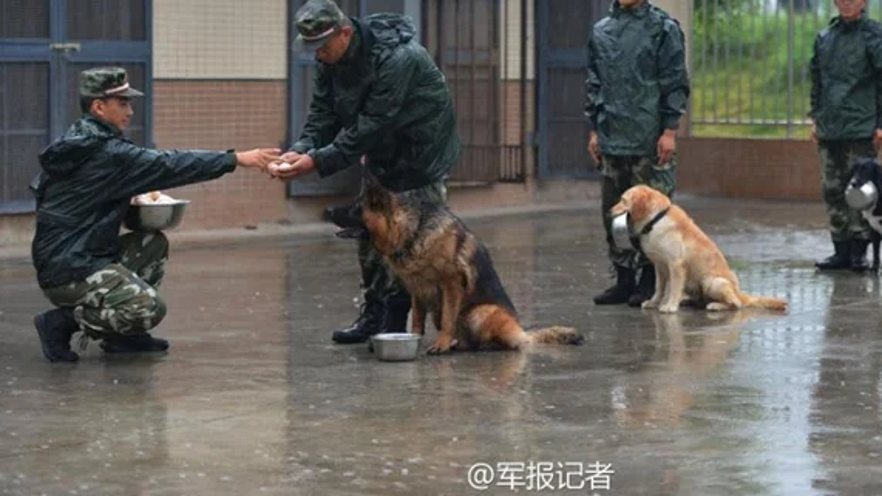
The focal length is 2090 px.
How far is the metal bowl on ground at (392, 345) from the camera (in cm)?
964.1
